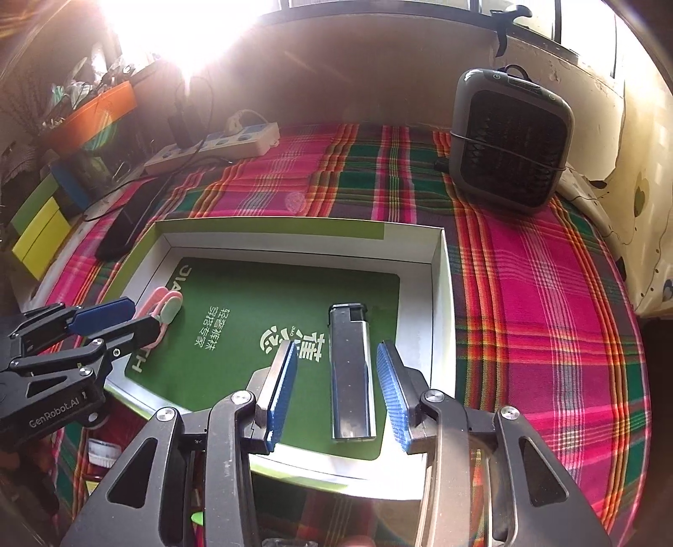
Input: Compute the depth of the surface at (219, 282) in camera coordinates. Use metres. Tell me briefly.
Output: Looks like 0.186 meters.
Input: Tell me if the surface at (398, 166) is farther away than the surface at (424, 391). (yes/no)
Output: yes
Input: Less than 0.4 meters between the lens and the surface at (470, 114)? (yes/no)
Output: yes
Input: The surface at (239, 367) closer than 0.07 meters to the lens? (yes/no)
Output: no
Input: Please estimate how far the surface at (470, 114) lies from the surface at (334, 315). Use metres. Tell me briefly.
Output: Best guess: 0.203 meters.
